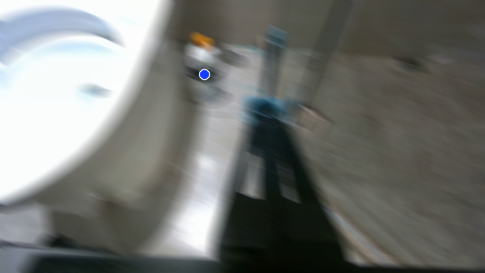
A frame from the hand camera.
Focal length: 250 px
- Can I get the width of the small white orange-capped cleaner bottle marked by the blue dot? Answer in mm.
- 90 millimeters
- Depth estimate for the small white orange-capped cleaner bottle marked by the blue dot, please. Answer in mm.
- 716 millimeters
